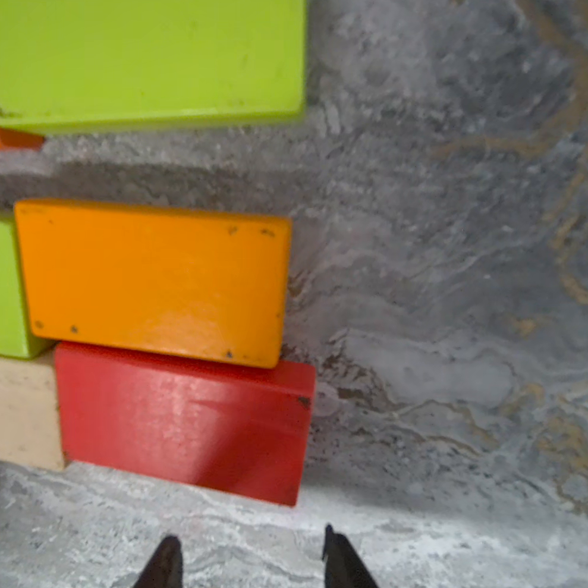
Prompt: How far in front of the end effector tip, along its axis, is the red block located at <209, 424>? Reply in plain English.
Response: Roughly 9 mm ahead of the tips.

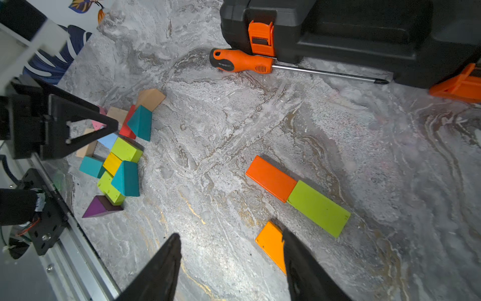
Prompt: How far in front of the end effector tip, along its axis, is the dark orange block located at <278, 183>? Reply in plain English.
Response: Roughly 107 mm ahead of the tips.

